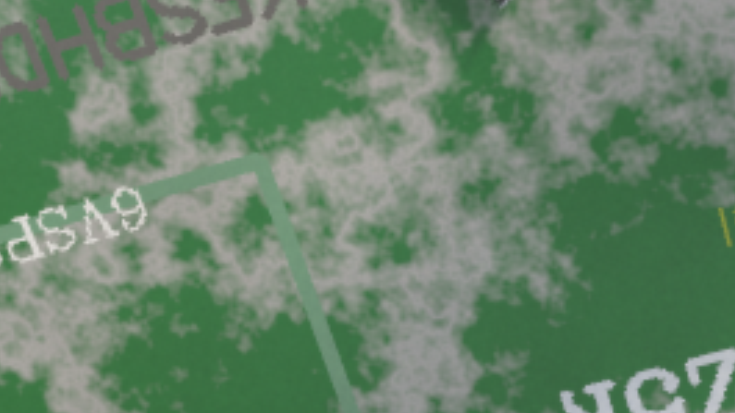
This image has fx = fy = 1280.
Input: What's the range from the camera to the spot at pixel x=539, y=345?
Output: About 11.0 inches
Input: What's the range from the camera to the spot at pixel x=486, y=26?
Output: About 10.4 inches
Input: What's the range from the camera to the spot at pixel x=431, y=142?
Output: About 10.7 inches
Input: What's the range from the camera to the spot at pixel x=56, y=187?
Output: About 11.3 inches
